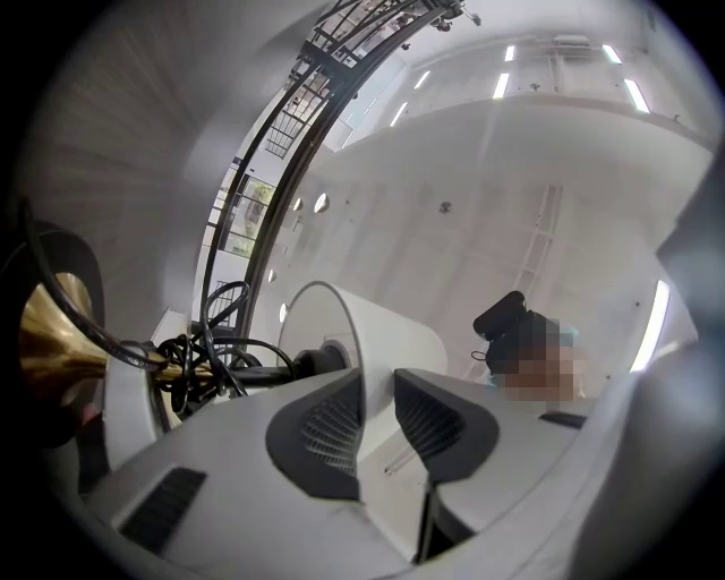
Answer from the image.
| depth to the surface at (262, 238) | 673 mm. |
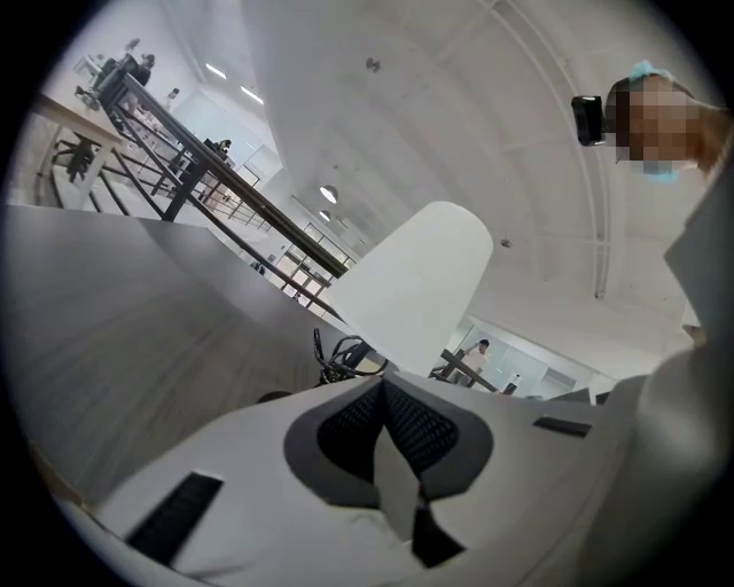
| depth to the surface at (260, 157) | 3814 mm. |
